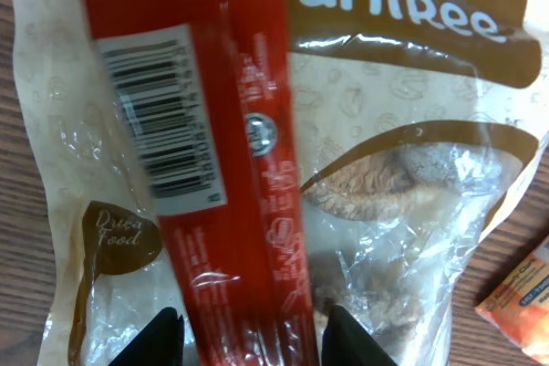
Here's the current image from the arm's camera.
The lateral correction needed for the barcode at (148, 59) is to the left.
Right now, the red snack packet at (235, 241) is 3.6 centimeters from the gripper tips.
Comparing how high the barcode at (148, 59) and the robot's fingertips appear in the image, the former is higher.
